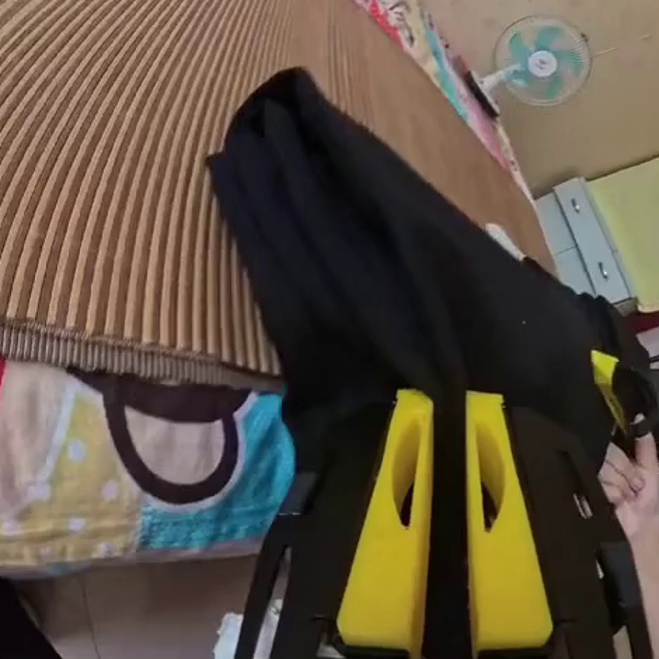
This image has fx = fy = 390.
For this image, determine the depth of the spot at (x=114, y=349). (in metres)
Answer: 0.18 metres.
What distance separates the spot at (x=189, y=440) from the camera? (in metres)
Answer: 0.19 metres.
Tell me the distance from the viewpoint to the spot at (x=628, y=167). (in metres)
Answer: 2.02 metres.
